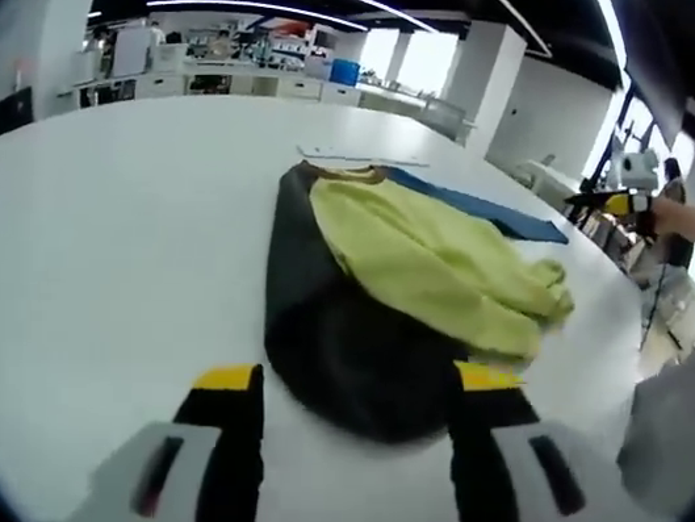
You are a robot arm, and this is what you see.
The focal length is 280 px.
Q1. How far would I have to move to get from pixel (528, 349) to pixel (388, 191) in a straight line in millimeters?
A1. 267 mm

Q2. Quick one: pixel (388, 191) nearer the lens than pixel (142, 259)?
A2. No

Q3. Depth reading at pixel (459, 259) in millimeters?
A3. 239 mm

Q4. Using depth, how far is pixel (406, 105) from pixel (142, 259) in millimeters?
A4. 3153 mm

